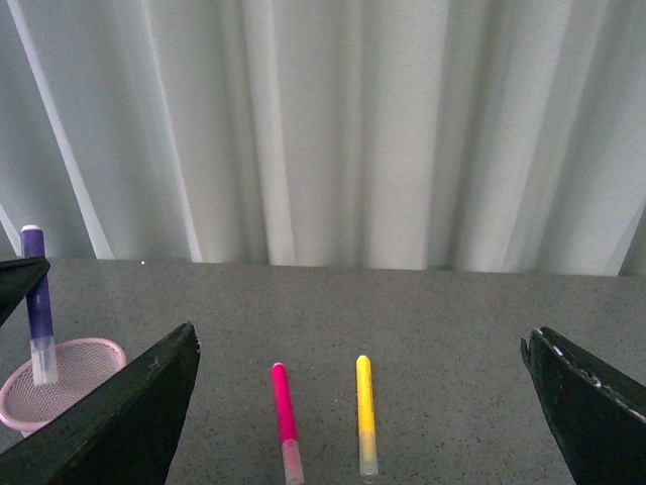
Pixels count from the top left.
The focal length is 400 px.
Could you check which is nearer to the camera, the yellow marker or the point at (629, 317)? Not visible? Then just say "unknown".
The yellow marker.
Depth-wise, which is further back, the pink pen or the point at (403, 367)? Not visible? Then just say "unknown".
The point at (403, 367).
If I'm looking through this camera, how far away is the point at (414, 210) in cm? No need to be exact. Spell it out.
Fifty-nine centimetres.
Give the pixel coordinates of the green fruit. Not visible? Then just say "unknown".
unknown
